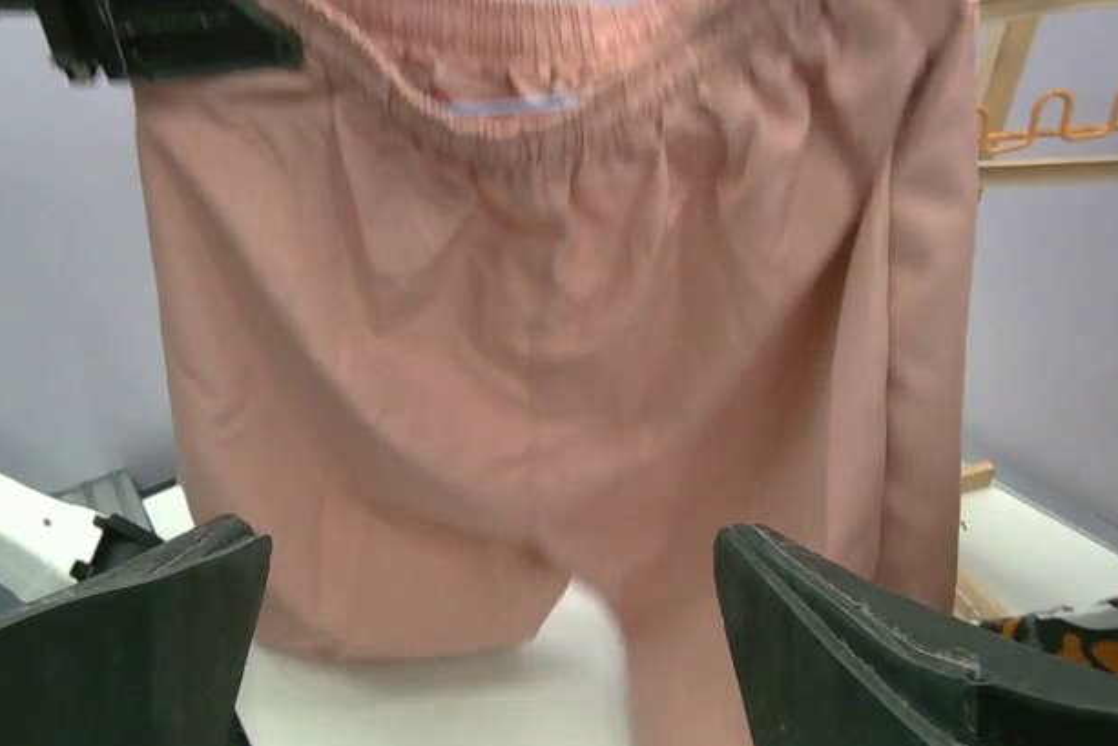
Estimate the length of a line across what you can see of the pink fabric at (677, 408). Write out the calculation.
Real size: about 43.4 cm
Edges: (174, 408), (958, 408)
Size in the image = 958 - 174 = 784 px
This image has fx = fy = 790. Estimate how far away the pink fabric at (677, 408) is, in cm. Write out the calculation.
Depth = focal length * real size / size in the image = 790 * 43.4 / 784 = 43.7 cm
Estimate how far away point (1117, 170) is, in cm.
47.3
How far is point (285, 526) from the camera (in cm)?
51.5
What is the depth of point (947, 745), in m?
0.073
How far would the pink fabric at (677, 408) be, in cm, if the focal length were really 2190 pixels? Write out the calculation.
Depth = focal length * real size / size in the image = 2190 * 43.4 / 784 = 121.2 cm
